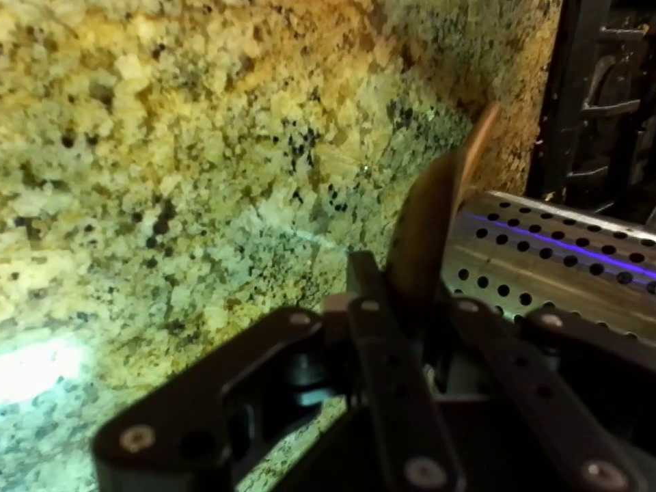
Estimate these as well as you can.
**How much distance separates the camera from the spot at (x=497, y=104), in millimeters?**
361 mm

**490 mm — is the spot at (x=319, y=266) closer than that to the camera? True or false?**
True

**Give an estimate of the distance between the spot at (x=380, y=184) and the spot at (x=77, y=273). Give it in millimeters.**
184 mm

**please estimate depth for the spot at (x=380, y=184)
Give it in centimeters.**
31.3 cm

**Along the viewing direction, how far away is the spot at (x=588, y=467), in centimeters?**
7.4 cm

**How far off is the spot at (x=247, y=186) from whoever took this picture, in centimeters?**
24.3 cm

